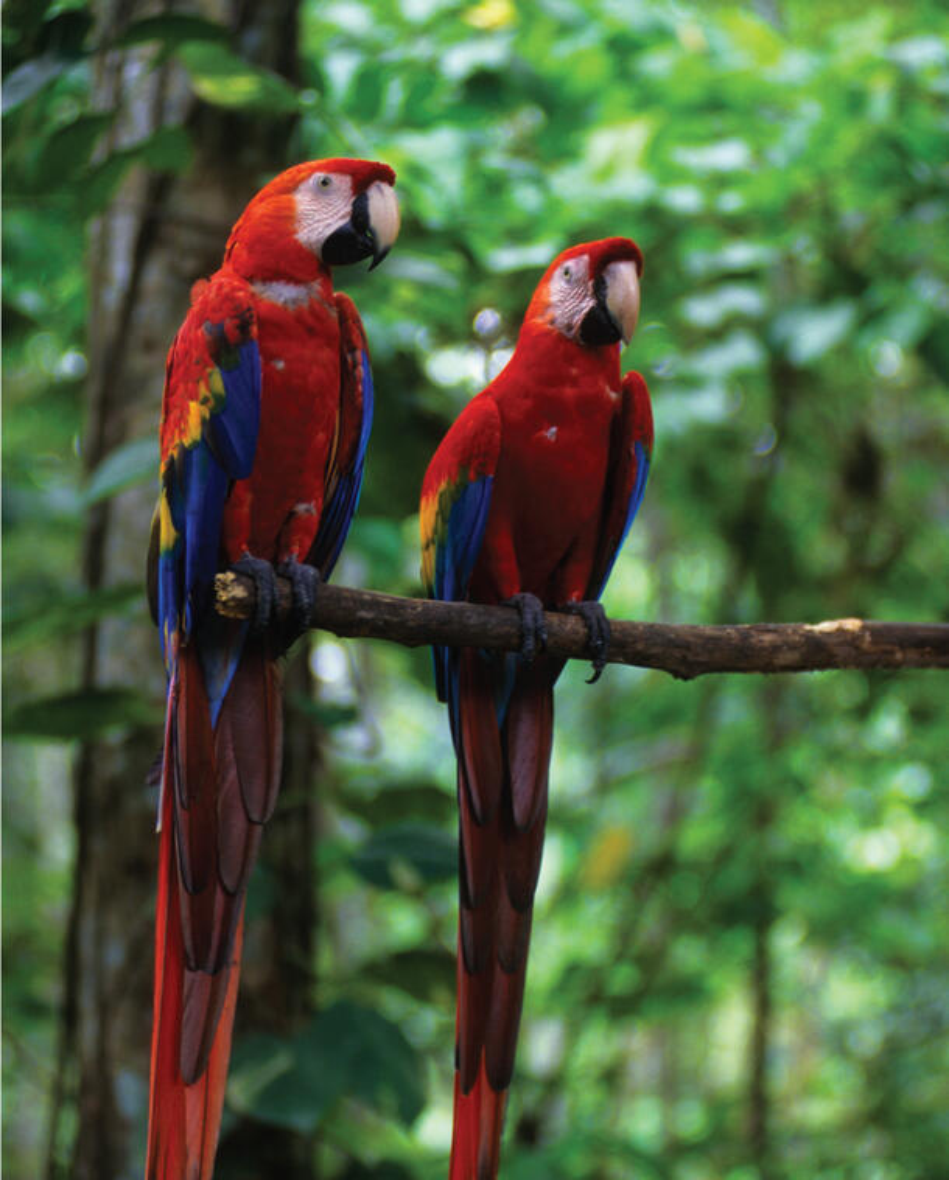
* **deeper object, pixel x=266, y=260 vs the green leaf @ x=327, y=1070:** the green leaf @ x=327, y=1070
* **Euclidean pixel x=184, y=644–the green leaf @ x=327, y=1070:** 24 inches
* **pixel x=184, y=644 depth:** 39 inches
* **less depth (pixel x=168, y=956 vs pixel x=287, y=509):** pixel x=168, y=956
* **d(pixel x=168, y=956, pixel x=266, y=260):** 18 inches
